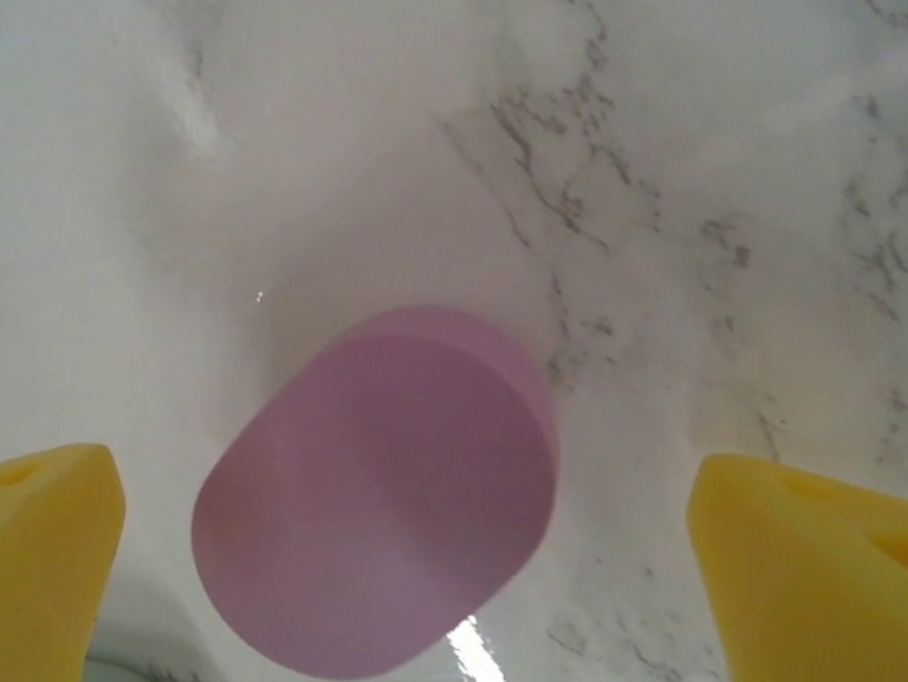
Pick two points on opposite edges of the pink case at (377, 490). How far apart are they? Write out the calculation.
Actual span: about 3.9 cm
Opposite edges: (283, 389), (484, 603)
Span in pixels = sqrt((484 - 283)^2 + (603 - 389)^2) = 294 px
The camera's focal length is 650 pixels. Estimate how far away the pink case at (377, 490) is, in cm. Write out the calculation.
Depth = focal length * actual span / span in pixels = 650 * 3.9 / 294 = 8.6 cm
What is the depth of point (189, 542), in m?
0.126
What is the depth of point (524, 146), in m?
0.097
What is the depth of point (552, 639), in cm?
11.1
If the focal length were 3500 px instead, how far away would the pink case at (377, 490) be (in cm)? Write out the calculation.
Depth = focal length * actual span / span in pixels = 3500 * 3.9 / 294 = 46.4 cm
